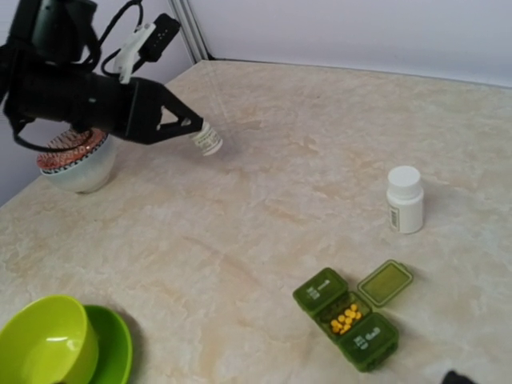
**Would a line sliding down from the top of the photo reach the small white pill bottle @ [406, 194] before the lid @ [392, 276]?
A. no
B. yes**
B.

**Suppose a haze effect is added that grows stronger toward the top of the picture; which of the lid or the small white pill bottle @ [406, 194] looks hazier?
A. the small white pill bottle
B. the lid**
A.

